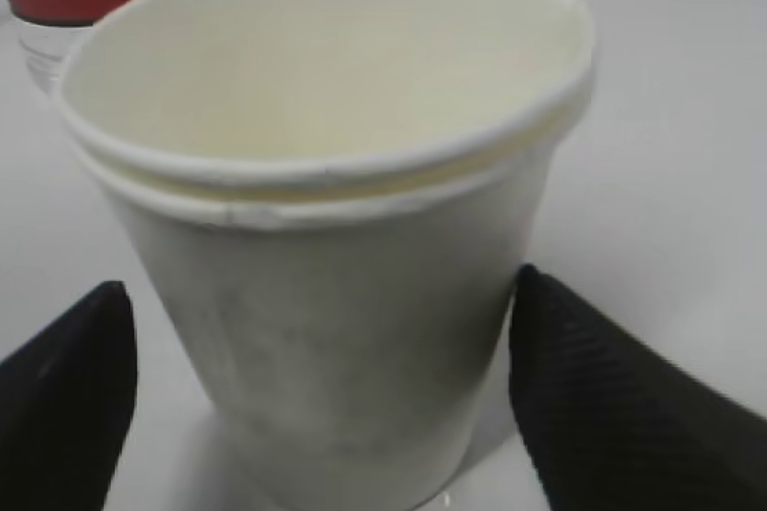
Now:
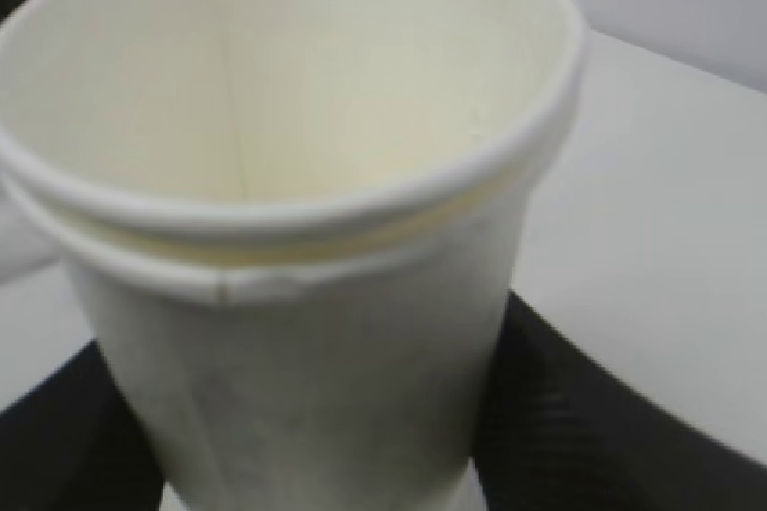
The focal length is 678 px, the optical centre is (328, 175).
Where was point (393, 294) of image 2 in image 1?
moved
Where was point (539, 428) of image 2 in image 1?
on the gripper
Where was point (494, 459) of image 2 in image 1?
on the gripper
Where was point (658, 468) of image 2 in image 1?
on the gripper
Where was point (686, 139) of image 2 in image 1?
out of view
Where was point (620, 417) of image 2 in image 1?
on the gripper
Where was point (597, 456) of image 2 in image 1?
on the gripper
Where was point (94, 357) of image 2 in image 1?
on the gripper
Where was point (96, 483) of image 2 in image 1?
on the gripper
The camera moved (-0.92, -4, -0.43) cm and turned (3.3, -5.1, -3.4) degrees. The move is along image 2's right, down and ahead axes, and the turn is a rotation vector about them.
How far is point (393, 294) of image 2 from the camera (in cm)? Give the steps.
Match in image 1: it moved, so can't triangulate
Depth ≈ 6.3 cm
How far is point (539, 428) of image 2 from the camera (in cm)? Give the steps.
Match in image 1: it moves with the camera, so can't triangulate
Depth ≈ 8.2 cm
